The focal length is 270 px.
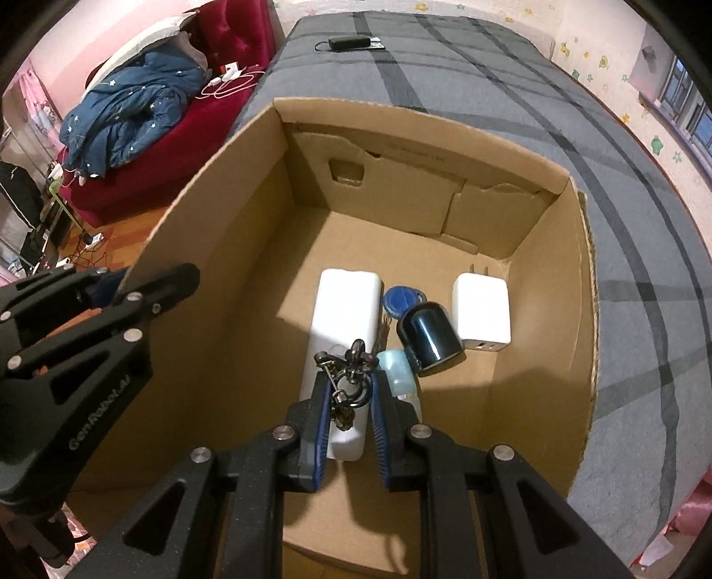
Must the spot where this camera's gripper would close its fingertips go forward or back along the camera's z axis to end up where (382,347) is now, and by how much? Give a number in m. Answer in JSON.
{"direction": "forward", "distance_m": 0.065}

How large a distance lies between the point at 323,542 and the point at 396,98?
569mm

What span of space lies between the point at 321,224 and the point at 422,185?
99 mm

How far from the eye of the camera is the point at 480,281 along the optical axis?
188mm

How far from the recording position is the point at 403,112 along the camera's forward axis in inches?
5.46

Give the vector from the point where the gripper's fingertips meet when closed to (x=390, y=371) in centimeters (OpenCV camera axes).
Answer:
(2.3, 0.2, 3.8)

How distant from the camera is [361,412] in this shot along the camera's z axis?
16.4cm

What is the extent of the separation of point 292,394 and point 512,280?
0.644ft

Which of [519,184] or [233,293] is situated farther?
[233,293]

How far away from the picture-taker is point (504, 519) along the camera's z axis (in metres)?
0.042

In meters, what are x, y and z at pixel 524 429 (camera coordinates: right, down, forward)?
(0.092, 0.064, 0.114)

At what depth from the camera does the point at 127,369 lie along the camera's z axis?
64 mm

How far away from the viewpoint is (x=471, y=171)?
0.157 meters

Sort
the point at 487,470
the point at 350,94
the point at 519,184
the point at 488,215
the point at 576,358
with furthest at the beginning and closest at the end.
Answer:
the point at 350,94, the point at 488,215, the point at 519,184, the point at 576,358, the point at 487,470

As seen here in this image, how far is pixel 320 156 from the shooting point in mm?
193

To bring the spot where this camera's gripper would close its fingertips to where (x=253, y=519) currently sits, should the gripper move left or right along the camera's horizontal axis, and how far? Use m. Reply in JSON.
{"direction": "left", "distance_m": 0.022}

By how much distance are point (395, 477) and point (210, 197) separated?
16.2 cm

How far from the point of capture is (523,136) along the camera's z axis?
0.314m

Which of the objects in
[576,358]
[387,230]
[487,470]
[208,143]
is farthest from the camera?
[208,143]

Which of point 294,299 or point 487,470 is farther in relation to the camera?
point 294,299

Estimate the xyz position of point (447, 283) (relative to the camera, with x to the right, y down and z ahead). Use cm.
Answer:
(7.9, -2.1, 21.5)

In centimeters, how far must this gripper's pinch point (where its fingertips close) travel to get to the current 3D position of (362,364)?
1.1

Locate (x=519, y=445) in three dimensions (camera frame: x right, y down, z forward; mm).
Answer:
(89, 72, 112)

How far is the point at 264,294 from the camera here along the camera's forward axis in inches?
8.42

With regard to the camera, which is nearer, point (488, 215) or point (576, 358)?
point (576, 358)

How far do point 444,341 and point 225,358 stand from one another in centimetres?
15.9
